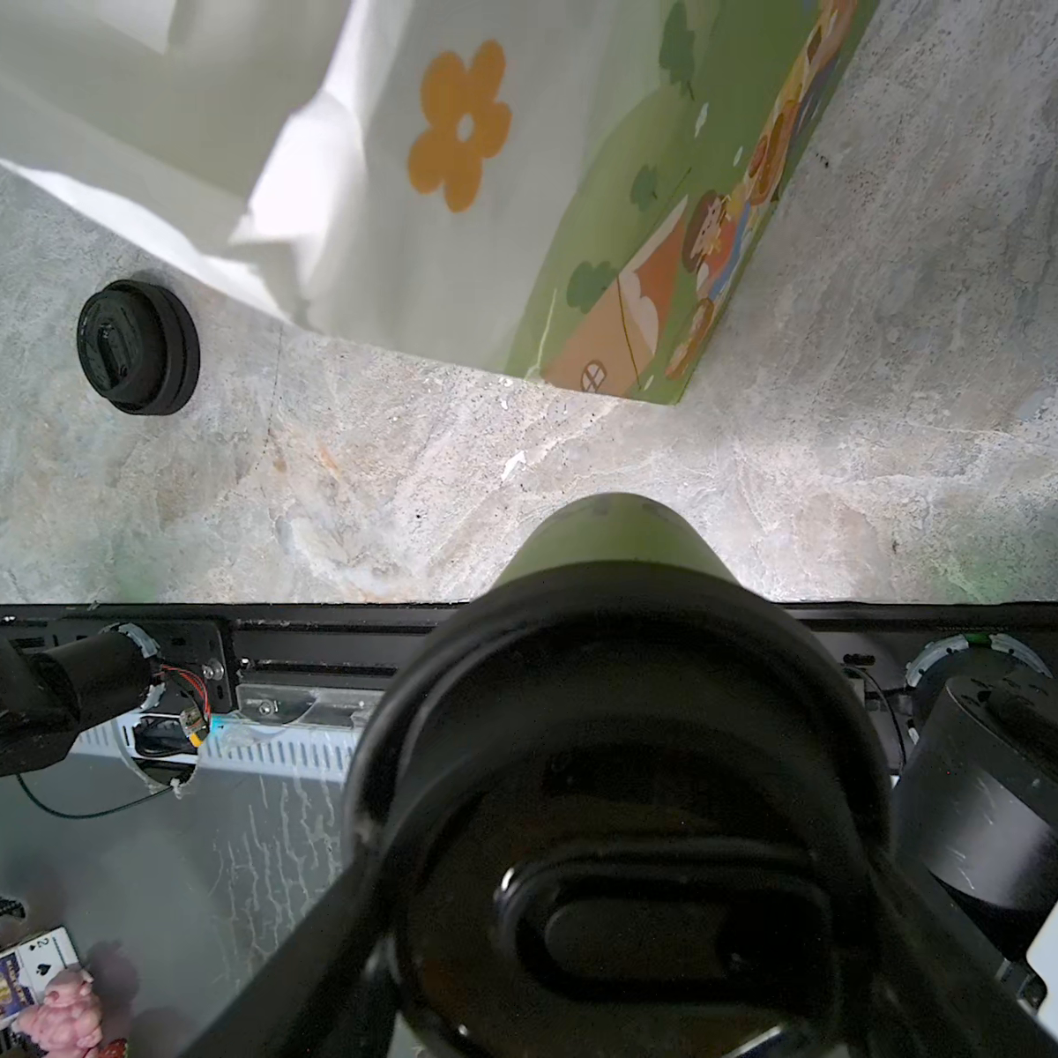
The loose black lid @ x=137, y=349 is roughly 9.1 centimetres across.
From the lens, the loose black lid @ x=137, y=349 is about 41.2 centimetres away.
